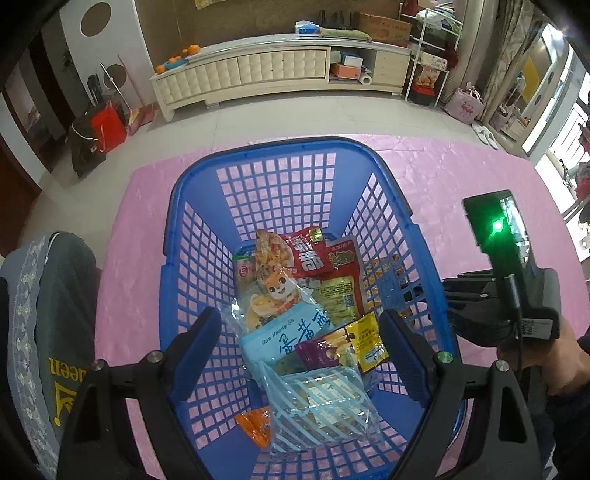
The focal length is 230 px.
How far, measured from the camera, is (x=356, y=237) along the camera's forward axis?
234 millimetres

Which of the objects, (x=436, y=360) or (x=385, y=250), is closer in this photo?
(x=436, y=360)

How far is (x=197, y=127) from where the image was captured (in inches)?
44.61

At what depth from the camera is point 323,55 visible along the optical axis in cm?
100.6

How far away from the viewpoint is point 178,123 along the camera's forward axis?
1176mm

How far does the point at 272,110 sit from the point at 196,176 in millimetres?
1248

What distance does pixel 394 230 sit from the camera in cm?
16.1

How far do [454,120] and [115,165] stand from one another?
2.463 m

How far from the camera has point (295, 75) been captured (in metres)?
1.126

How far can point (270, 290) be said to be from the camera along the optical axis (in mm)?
192

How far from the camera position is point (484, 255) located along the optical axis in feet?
0.879

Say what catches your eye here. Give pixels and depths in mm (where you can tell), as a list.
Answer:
- blue lattice basket (280, 146): 179 mm
- clear striped bag (320, 406)
- cream cabinet (258, 70): 1051 mm
- grey garment (48, 314)

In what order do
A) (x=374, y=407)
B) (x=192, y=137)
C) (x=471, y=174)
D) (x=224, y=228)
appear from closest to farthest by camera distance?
1. (x=374, y=407)
2. (x=224, y=228)
3. (x=471, y=174)
4. (x=192, y=137)

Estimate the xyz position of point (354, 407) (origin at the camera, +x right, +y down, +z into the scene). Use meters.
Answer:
(0.035, 0.101, 0.113)

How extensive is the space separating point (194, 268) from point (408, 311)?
17.2 centimetres

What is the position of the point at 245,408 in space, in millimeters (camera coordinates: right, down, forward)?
(-52, 158, 177)

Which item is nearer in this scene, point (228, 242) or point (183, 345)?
point (183, 345)

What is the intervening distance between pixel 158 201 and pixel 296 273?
0.871ft
